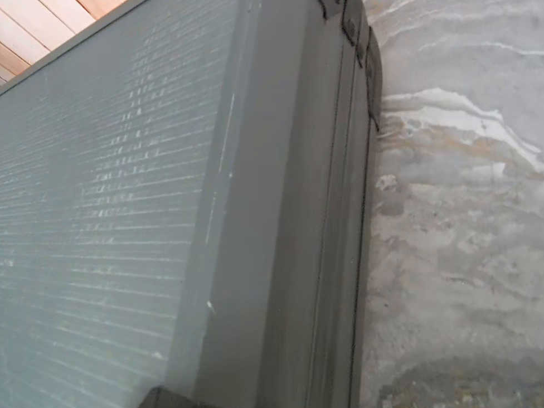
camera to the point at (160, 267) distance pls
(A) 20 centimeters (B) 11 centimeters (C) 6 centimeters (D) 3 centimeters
B
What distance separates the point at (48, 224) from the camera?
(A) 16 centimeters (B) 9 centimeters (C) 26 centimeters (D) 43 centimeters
A
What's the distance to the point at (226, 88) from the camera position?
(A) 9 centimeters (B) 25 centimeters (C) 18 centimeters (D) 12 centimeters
D
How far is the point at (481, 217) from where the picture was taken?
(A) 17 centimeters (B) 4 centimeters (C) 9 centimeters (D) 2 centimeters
A
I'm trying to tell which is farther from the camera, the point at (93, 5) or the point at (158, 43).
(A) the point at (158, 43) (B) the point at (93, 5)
B
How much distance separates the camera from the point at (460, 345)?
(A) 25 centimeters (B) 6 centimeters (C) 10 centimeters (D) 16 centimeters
D
